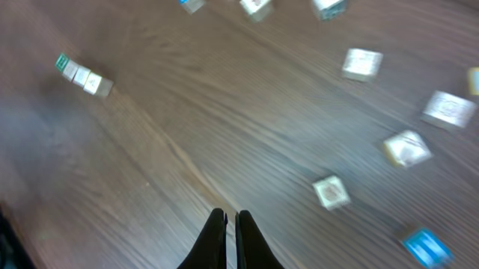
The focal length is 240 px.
- What distance separates the pale end cube at (x=330, y=189) from the camera? Answer in a sentence.
- The pale end cube at (x=330, y=189) appears at a camera distance of 285 mm.
- Can you tell whether the pale end cube at (x=330, y=189) is broader than 20 mm? True or false?
- true
- The bee cube at (x=447, y=113) — depth? Answer in a sentence.
- The distance from the camera to the bee cube at (x=447, y=113) comes out to 257 mm.
- What's the distance between the bee cube at (x=447, y=113) and the pale end cube at (x=330, y=189)? Reply in plain English.
- Straight-line distance, the bee cube at (x=447, y=113) to the pale end cube at (x=330, y=189): 148 mm.
